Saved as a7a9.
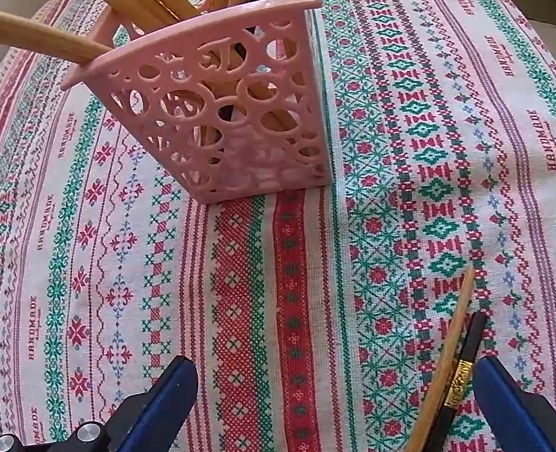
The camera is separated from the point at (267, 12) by 7.3 centimeters.
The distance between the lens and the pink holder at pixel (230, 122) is 11.6 centimeters.
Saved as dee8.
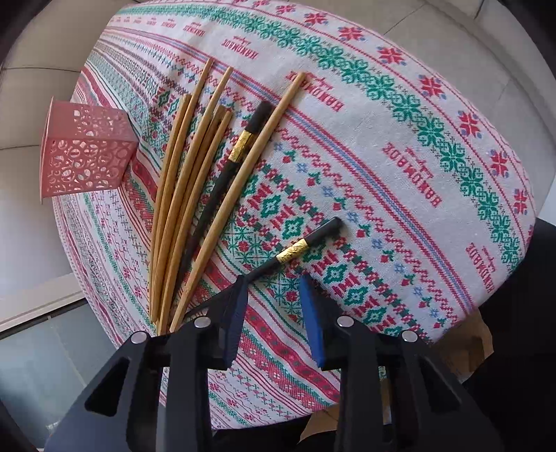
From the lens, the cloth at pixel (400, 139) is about 9.1 centimeters away.
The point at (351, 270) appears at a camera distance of 11.4 centimeters.
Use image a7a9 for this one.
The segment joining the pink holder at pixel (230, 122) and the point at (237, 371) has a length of 10.1 centimeters.
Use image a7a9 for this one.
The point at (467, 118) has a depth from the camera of 15.8 centimeters.
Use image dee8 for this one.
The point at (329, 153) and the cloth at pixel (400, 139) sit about 4.0 centimeters from each other.
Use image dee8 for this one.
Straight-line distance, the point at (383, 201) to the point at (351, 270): 4.1 centimeters.
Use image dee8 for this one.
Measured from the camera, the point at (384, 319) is 10.9 centimeters away.
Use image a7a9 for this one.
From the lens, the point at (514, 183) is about 14.0 centimeters away.
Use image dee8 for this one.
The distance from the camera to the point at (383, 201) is 10.1 centimeters.
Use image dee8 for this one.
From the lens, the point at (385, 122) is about 9.2 centimeters away.
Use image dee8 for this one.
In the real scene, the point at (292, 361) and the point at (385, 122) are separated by 17.1 centimeters, point to point.
